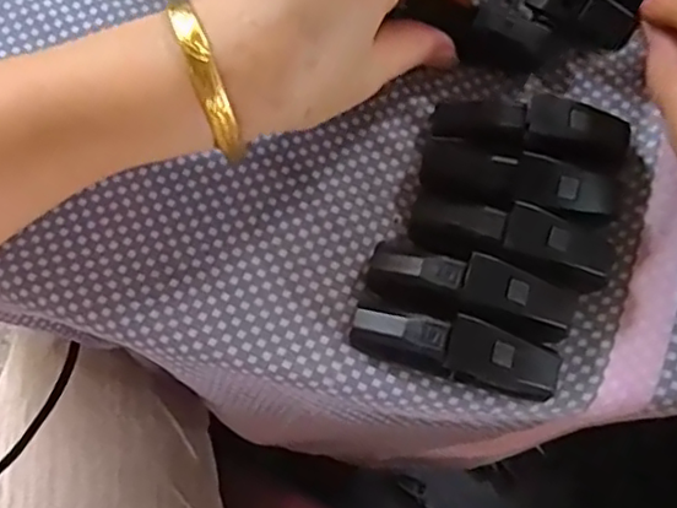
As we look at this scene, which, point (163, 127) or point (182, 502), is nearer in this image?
point (163, 127)

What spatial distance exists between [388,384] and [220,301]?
6.8 centimetres

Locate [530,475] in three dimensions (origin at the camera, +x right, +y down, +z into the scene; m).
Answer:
(0.258, 0.298, 0.995)

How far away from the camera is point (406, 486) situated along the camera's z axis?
986 mm

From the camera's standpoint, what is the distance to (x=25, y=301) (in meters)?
0.27

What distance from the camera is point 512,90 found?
0.30 meters

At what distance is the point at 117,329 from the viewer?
0.27 m

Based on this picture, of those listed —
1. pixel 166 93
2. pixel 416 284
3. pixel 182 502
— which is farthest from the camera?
pixel 182 502

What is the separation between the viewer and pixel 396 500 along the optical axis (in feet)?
3.31

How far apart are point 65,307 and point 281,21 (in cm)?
13.2

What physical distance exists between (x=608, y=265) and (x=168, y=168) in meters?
0.17

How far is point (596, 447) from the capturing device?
0.99 metres

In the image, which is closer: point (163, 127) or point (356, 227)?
point (163, 127)

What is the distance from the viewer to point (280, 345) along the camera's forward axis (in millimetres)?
267

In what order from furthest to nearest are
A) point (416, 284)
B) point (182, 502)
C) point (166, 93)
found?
point (182, 502) → point (416, 284) → point (166, 93)

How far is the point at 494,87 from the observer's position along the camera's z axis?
0.975 feet

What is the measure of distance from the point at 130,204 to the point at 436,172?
11.6 cm

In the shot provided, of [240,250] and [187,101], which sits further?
[240,250]

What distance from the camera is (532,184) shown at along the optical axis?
0.26 m

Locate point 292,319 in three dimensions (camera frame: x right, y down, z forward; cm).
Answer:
(-1.7, 2.4, 26.9)

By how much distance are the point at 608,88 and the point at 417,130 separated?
0.259ft

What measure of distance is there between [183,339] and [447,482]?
81.6cm

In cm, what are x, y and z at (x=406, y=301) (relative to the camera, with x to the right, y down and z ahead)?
(2.4, 1.7, 26.3)
